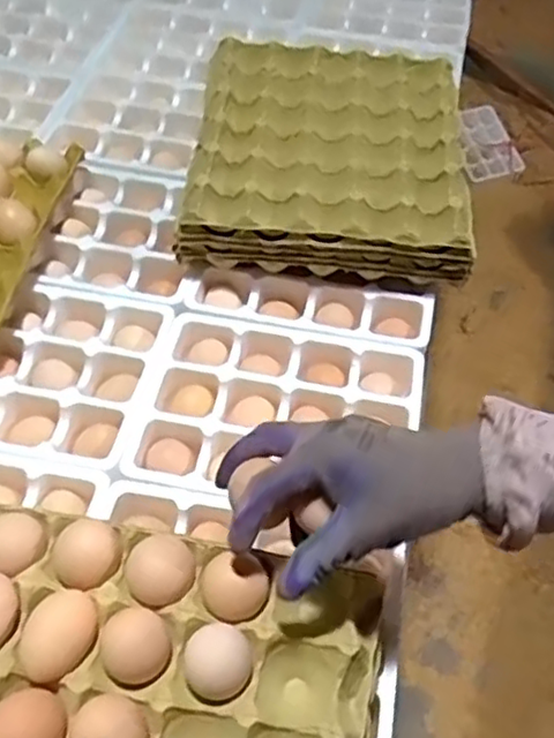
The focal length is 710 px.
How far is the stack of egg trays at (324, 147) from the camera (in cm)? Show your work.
Edges: (178, 209), (472, 211)
Actual span: about 31.4 cm
Apparent span = sqrt((472 - 178)^2 + (211 - 209)^2) = 294 px
Depth = focal length * actual span / apparent span = 710 * 31.4 / 294 = 75.8 cm
